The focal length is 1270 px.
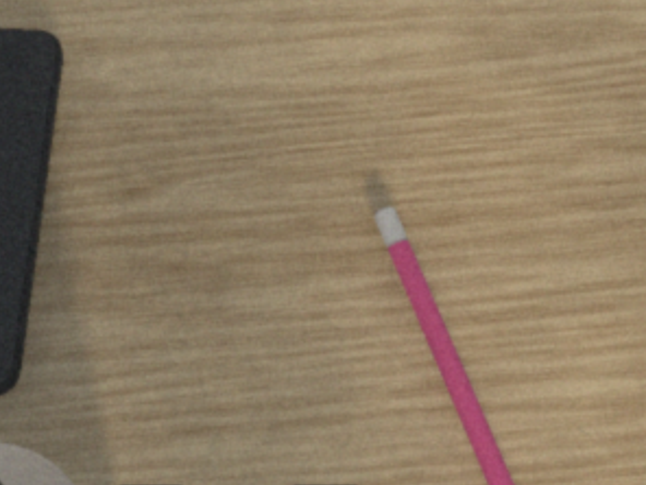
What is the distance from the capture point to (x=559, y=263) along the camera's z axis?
457 mm

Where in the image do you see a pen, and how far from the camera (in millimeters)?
(463, 396), 430 millimeters

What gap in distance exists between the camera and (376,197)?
18.19 inches

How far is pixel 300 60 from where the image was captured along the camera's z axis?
1.575 feet

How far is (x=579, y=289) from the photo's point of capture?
0.454m
